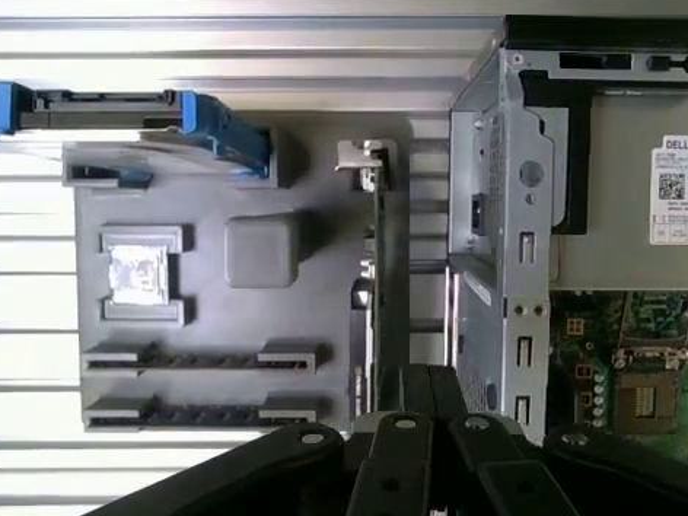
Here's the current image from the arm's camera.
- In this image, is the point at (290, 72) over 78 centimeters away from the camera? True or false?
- false
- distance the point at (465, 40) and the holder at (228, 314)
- 23.3 centimeters
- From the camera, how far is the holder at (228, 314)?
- 37.9 centimeters
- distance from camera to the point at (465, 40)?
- 35.9 centimeters
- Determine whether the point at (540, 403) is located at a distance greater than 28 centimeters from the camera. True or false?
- false
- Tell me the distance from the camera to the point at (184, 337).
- 38.2 centimeters
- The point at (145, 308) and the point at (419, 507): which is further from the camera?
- the point at (145, 308)
